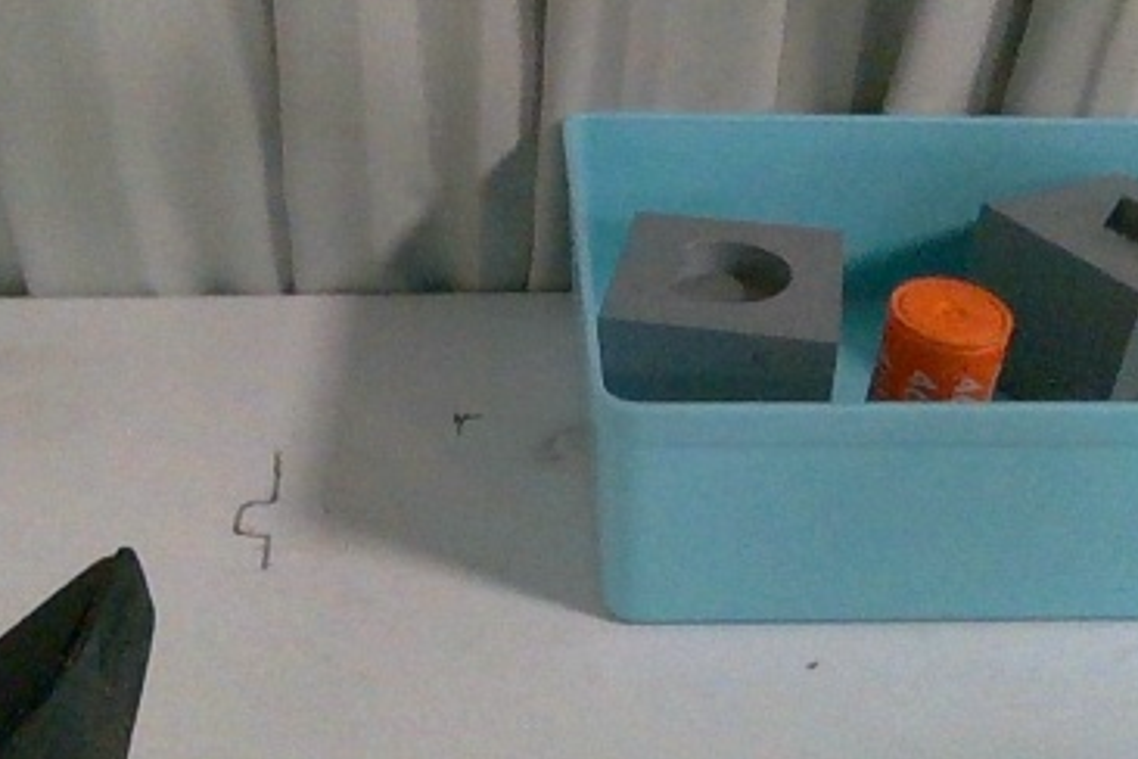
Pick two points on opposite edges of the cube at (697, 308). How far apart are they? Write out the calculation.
Real span ≈ 8.7 cm
Opposite edges: (605, 304), (841, 316)
Span in pixels = √((841 − 605)² + (316 − 304)²) = 236 px
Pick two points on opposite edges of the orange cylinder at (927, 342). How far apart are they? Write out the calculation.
Real span ≈ 4.4 cm
Opposite edges: (885, 332), (1003, 360)
Span in pixels = √((1003 − 885)² + (360 − 332)²) = 121 px
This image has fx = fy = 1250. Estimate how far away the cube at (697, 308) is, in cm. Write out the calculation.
Depth = focal length × real span ÷ span in pixels = 1250 × 8.7 ÷ 236 = 46.1 cm
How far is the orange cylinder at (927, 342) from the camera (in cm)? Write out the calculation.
Depth = focal length × real span ÷ span in pixels = 1250 × 4.4 ÷ 121 = 45.5 cm
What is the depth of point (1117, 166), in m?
0.602
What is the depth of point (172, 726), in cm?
40.5
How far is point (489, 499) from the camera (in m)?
0.504
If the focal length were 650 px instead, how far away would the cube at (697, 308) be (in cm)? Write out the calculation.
Depth = focal length × real span ÷ span in pixels = 650 × 8.7 ÷ 236 = 24.0 cm
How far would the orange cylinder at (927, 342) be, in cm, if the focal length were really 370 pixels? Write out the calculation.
Depth = focal length × real span ÷ span in pixels = 370 × 4.4 ÷ 121 = 13.5 cm
